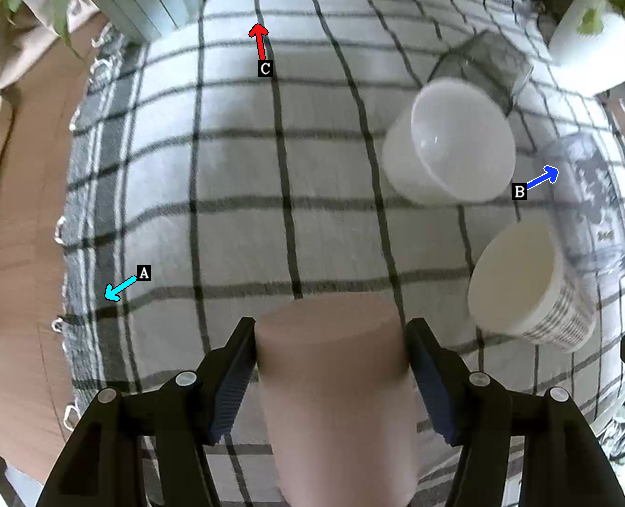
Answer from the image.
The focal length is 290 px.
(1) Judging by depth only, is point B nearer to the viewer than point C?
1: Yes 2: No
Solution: 1
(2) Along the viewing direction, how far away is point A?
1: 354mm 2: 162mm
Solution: 2
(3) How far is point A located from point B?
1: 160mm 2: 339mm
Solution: 2
